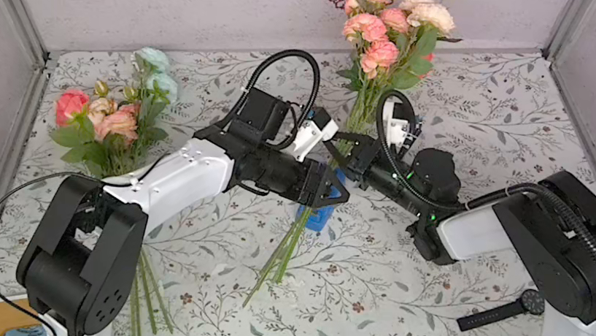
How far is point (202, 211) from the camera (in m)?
0.988
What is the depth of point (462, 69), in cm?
121.2
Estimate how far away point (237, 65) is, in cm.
122.5
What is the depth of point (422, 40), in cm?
90.2
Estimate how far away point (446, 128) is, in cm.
111.0
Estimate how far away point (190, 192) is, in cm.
61.4
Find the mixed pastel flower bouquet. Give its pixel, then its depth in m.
(109, 131), 1.009 m
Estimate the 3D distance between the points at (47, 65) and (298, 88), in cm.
58.3
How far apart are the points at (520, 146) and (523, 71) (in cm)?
20.7
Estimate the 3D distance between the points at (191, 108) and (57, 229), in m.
0.646
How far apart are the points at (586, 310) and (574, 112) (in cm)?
80.7
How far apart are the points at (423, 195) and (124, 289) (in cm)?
42.0
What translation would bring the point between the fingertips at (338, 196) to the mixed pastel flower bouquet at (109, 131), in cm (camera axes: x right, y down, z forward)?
-41.0, -9.6, 14.4
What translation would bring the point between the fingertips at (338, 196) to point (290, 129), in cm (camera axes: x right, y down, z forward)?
-7.8, -10.9, -4.9
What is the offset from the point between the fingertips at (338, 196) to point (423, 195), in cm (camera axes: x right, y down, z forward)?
10.3, -2.1, -11.4
